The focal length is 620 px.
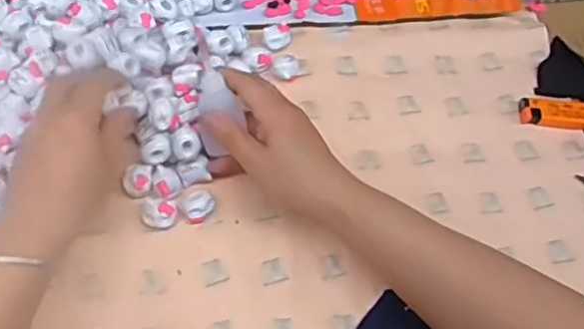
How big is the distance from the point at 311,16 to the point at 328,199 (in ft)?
0.680

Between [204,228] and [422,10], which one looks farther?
[422,10]

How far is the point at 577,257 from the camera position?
0.498 meters

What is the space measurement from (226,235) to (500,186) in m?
0.224

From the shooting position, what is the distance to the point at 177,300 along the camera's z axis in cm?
44.0

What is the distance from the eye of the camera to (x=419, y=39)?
1.856 feet

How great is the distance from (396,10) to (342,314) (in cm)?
27.8

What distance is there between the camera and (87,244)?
0.441m

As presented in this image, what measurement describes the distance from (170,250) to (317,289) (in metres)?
0.112

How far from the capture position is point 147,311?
17.05 inches

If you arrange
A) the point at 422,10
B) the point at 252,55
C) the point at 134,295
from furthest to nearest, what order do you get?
the point at 422,10 → the point at 252,55 → the point at 134,295

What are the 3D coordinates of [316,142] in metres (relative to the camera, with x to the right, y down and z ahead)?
(0.016, -0.016, 0.426)

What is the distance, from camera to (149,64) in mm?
451

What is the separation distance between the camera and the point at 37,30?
448 mm

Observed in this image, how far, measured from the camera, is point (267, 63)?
0.523 metres

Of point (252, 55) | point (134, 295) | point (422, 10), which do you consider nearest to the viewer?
point (134, 295)

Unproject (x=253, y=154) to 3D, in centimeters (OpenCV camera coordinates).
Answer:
(-2.7, -0.7, 42.2)

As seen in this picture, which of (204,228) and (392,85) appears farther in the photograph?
(392,85)

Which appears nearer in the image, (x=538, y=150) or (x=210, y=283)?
(x=210, y=283)

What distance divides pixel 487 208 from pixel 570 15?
211 mm

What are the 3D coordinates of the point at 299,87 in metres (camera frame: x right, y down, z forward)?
(0.006, -0.067, 0.534)

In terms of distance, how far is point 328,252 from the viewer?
0.469 meters

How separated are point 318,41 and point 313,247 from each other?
0.190 metres
